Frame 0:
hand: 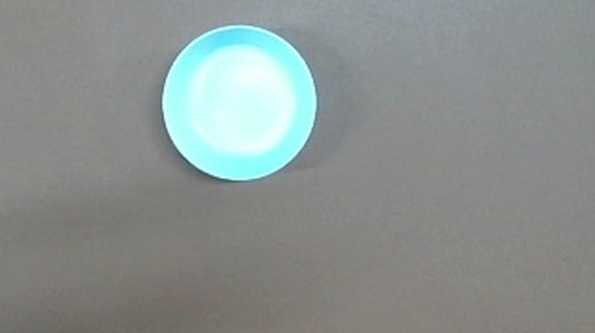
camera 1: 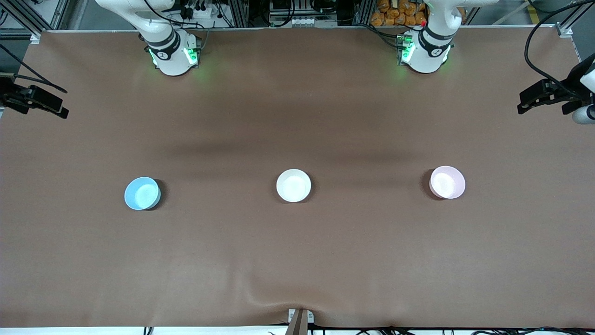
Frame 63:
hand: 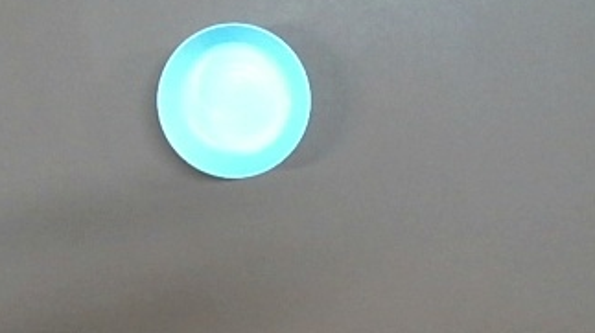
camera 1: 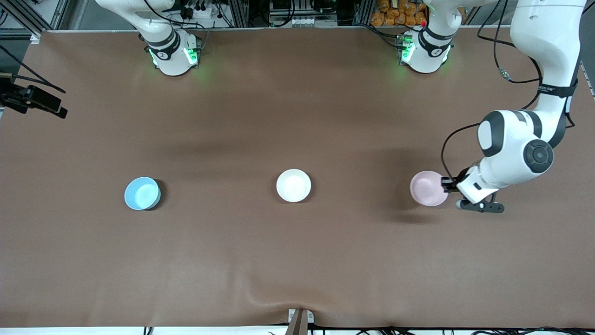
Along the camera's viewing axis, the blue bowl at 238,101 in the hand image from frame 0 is 23.1 inches out.
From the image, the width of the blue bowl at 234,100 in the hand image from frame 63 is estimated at 4.9 inches.
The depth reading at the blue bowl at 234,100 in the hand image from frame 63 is 23.0 inches.
